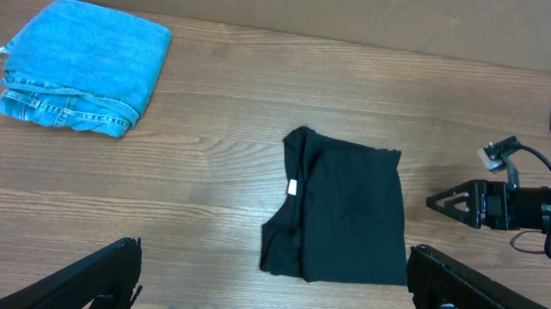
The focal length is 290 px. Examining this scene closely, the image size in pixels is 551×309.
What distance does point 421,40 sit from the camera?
60.9 cm

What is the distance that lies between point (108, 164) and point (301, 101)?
0.374m

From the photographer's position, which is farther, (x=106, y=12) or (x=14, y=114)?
(x=106, y=12)

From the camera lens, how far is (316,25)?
58.6 cm

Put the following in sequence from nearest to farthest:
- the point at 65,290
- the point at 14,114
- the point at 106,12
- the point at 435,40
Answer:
the point at 65,290 < the point at 14,114 < the point at 106,12 < the point at 435,40

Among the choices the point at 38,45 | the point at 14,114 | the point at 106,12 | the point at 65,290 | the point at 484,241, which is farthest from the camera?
the point at 484,241

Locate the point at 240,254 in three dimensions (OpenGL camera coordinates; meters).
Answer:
(-0.060, -0.171, -0.485)

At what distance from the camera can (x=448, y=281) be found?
0.243ft

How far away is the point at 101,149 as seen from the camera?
0.496 metres

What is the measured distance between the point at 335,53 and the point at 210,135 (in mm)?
322

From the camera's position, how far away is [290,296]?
480mm

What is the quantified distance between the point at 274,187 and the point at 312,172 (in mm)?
76

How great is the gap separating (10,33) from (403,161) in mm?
791

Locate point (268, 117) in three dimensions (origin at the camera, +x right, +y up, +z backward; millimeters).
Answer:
(-13, 72, -556)

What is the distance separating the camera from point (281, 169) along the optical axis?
533mm

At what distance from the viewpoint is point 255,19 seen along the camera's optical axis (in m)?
0.579

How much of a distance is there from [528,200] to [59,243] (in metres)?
0.695

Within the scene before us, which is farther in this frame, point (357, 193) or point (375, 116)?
point (375, 116)

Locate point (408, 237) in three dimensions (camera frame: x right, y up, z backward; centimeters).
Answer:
(25.1, -15.8, -53.4)

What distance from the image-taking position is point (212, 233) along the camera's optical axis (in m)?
0.488

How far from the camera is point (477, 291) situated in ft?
0.211

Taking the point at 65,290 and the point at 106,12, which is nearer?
the point at 65,290

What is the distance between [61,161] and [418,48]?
2.453ft
